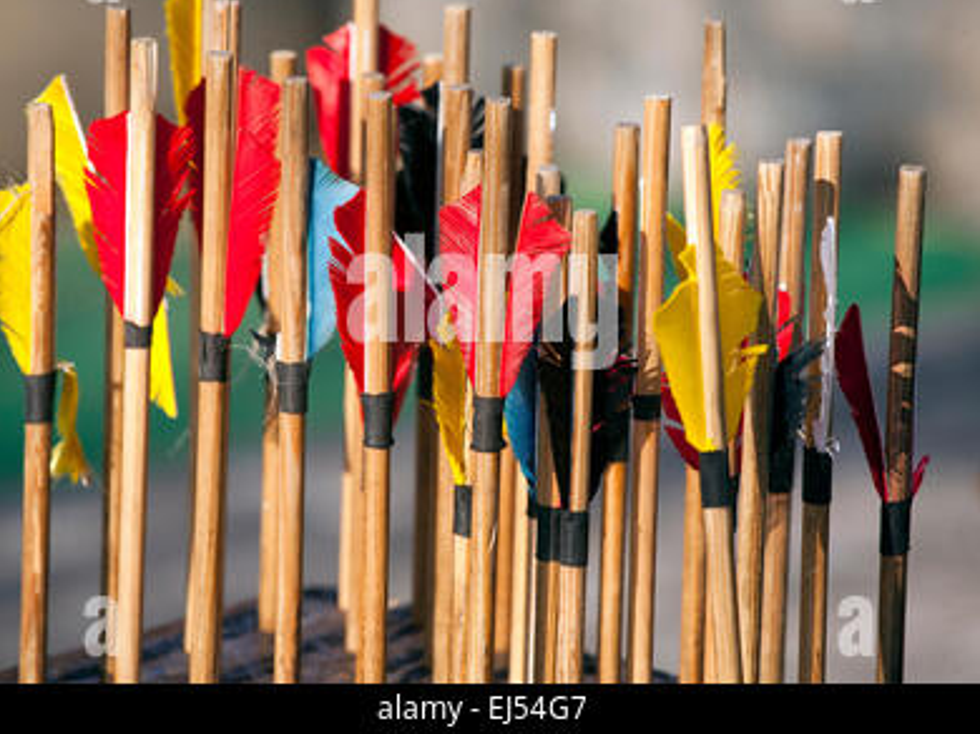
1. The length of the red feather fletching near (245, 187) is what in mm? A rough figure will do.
100 mm
